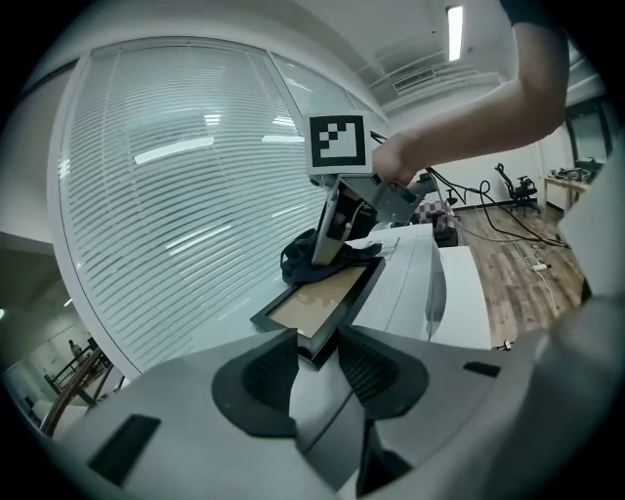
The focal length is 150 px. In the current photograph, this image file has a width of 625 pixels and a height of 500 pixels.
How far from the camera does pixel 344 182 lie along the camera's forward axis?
134 millimetres

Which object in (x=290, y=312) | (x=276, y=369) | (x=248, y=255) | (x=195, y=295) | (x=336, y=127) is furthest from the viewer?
(x=248, y=255)

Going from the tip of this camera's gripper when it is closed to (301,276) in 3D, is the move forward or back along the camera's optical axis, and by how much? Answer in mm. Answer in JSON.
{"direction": "forward", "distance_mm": 105}

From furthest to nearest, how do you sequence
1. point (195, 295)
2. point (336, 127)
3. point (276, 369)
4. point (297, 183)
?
point (297, 183)
point (195, 295)
point (336, 127)
point (276, 369)

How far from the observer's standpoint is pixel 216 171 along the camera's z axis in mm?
403

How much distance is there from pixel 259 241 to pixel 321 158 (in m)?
0.423

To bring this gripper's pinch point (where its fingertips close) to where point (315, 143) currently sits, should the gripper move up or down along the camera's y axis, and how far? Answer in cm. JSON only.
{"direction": "up", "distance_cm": 15.5}

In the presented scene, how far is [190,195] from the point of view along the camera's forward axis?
35.0 cm

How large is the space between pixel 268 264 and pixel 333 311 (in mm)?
418

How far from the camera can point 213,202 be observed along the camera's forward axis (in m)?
0.397

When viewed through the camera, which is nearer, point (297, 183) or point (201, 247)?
point (201, 247)

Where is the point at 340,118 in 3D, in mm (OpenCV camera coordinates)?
(25, -123, 109)

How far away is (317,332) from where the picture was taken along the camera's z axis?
4.66 inches

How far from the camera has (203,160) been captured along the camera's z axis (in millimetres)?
372

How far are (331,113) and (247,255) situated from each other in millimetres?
451

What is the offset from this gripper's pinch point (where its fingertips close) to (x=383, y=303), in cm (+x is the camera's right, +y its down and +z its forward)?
(6.2, 0.0, 2.6)

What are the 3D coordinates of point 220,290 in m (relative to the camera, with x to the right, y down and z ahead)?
(-0.282, 0.121, 0.391)

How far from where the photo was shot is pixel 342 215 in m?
0.163

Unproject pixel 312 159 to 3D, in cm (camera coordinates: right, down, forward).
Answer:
(-0.1, -8.7, 12.8)

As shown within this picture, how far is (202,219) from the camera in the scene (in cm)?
37.4

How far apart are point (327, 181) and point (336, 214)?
38mm

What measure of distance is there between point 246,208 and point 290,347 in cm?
48.9

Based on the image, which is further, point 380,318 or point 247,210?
point 247,210

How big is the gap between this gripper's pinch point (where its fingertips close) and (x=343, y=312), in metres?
0.027

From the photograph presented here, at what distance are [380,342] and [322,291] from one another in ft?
0.311

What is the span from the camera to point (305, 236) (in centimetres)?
24.6

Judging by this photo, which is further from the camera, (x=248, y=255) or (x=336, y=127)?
(x=248, y=255)
